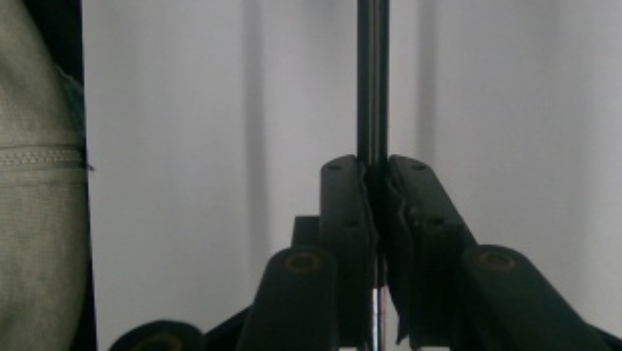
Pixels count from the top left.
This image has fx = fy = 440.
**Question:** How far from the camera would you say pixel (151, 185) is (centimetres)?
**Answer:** I'd estimate 19.8 centimeters.

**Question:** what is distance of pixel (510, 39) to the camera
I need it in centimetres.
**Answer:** I'd estimate 18.1 centimeters.

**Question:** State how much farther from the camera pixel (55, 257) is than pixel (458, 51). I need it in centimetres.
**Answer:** Just about 5.6 centimeters.

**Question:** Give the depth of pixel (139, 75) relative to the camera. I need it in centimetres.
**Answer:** 19.3 centimeters or so.

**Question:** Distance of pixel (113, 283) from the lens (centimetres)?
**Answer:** Close to 20.5 centimeters.

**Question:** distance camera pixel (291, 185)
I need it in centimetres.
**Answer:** Looks like 19.4 centimeters.

